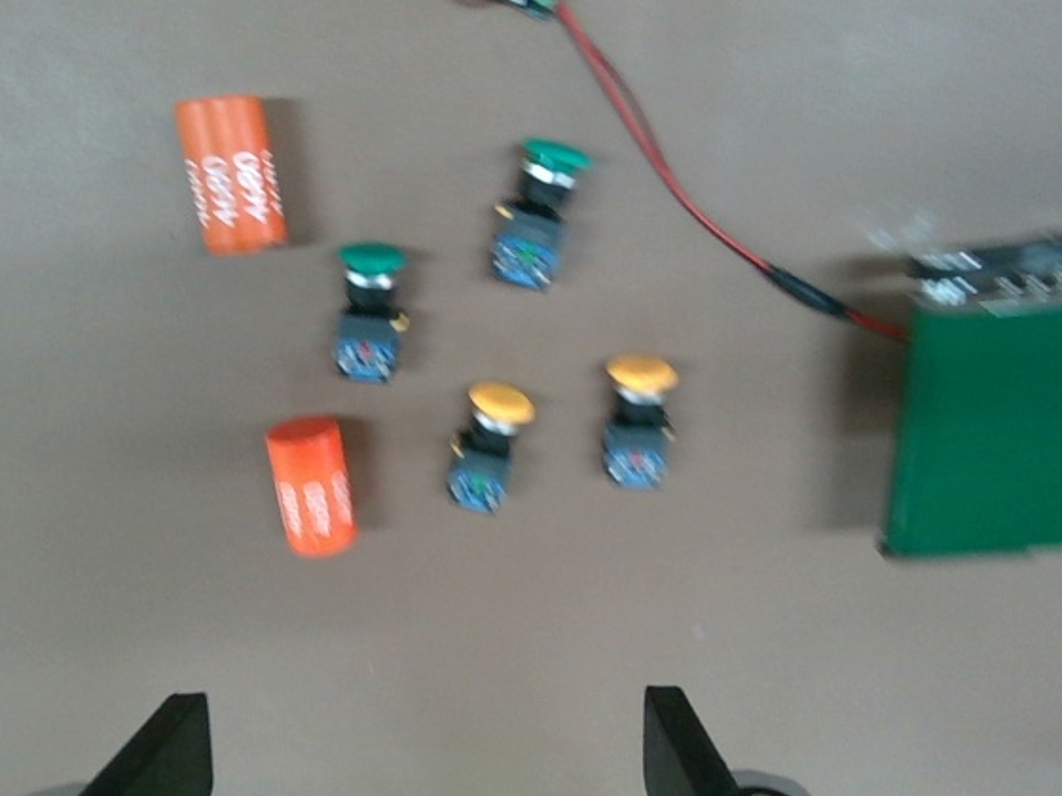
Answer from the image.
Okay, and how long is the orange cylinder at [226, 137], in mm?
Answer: 81 mm
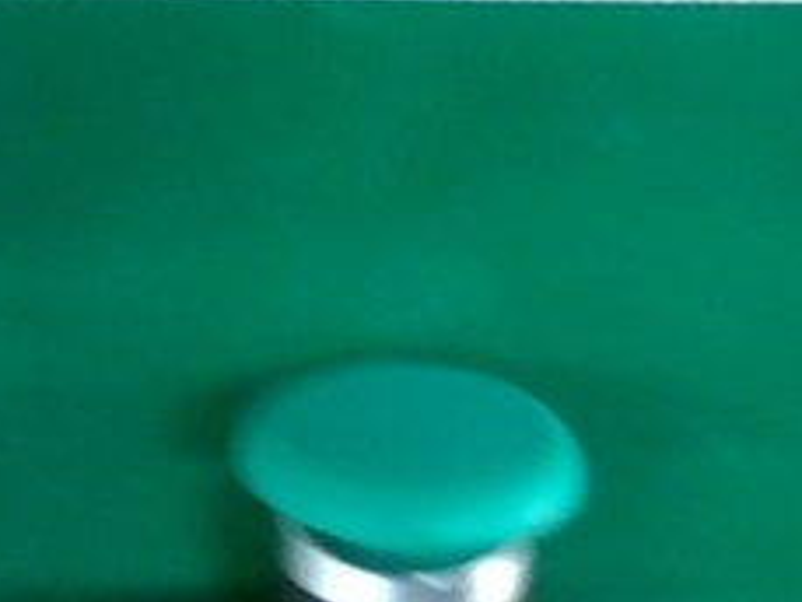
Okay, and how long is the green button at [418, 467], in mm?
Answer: 42 mm
